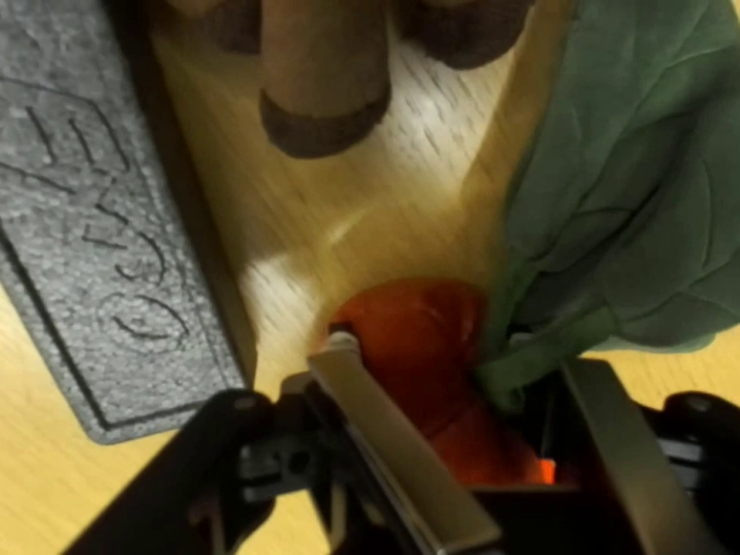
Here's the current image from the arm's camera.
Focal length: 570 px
### how much further is the spot at 447,384 than the spot at 659,527 from the cam
Tell me briefly.
It's 7.1 cm farther away.

### Camera-to-green stalk at pixel 549,349 range? Tell me briefly.
About 13.7 cm from the camera.

### Does the camera see the spot at 731,352 at a greater distance than the spot at 212,85? True or false?
true

### Which is farther away in this picture, the spot at 739,203 or the spot at 461,496? Tell me briefly.
Farther: the spot at 739,203

### Could you estimate how far the spot at 427,143 is from the camera? Tell me briefly.
It's about 16.3 cm away.

### Can you measure the green stalk at pixel 549,349 to the spot at 447,384? Tell me briefly.
2.7 cm or so.

### Give me the direct distance from the spot at 212,85 to the spot at 739,203. Tell me briefly.
The distance is about 13.5 cm.

